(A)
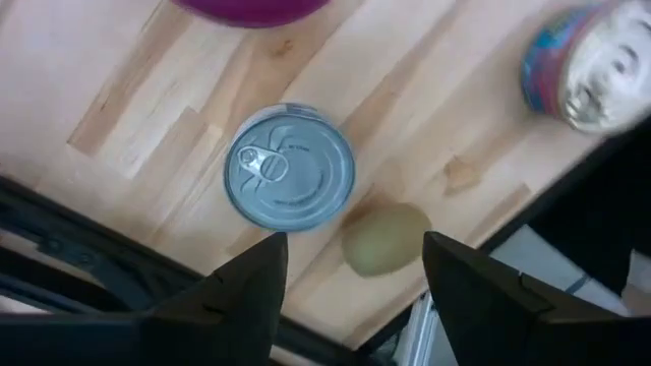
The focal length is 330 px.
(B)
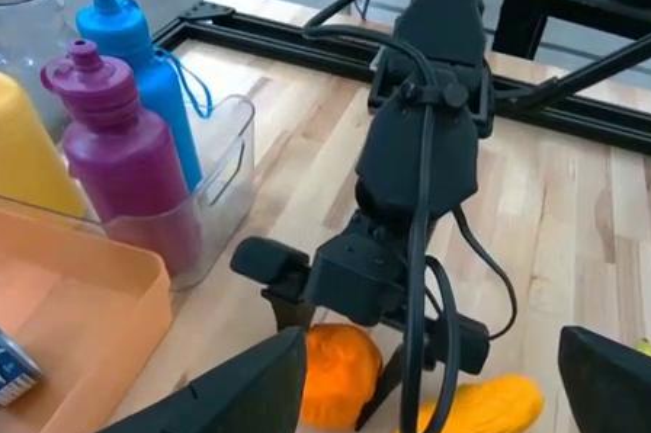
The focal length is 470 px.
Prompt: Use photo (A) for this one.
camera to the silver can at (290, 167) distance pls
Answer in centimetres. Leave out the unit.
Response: 21.3

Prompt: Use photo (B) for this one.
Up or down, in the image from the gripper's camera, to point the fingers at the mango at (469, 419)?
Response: down

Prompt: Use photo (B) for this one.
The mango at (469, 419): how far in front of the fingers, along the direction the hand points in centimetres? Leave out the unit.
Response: 17.5

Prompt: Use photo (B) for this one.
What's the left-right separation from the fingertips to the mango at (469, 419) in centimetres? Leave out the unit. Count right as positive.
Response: 4.3

